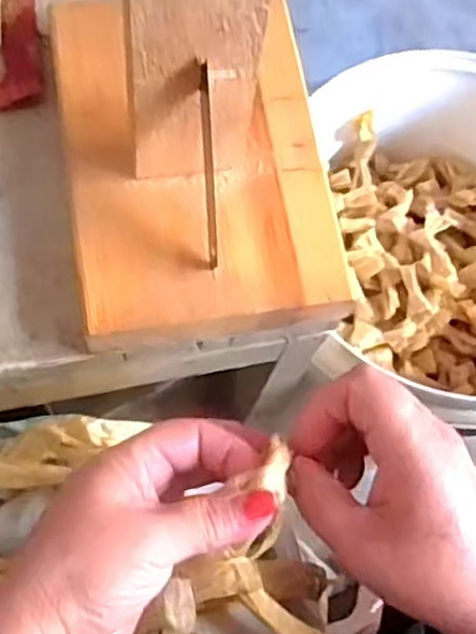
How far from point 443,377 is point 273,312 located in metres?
0.30

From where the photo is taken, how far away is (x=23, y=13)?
47.6 centimetres

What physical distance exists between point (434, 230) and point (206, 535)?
43.1 cm

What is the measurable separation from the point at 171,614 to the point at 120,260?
7.01 inches

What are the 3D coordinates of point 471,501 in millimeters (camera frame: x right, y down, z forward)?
(95, 75, 307)

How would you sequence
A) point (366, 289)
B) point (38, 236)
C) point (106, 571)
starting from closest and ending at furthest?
1. point (106, 571)
2. point (38, 236)
3. point (366, 289)

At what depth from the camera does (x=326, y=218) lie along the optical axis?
1.357 feet

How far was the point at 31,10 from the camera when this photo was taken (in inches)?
18.85

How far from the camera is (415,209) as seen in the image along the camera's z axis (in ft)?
2.21

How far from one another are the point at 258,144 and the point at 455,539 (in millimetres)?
238

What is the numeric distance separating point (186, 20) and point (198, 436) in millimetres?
172

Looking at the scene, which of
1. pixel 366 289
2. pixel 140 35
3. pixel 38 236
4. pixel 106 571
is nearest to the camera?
pixel 106 571

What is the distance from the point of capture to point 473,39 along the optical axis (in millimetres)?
1150

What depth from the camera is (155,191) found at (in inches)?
16.22

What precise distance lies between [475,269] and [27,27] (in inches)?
15.36

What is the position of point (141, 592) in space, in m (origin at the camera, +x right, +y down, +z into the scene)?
(-0.038, 0.108, 0.283)

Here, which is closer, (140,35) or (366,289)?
(140,35)

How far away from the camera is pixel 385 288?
624 mm

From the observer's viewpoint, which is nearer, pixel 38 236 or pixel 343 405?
pixel 343 405

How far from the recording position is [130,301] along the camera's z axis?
0.38m

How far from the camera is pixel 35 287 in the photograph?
1.335ft

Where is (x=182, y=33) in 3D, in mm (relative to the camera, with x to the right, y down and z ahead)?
(-24, -116, 323)

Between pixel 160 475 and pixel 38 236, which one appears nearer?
pixel 160 475
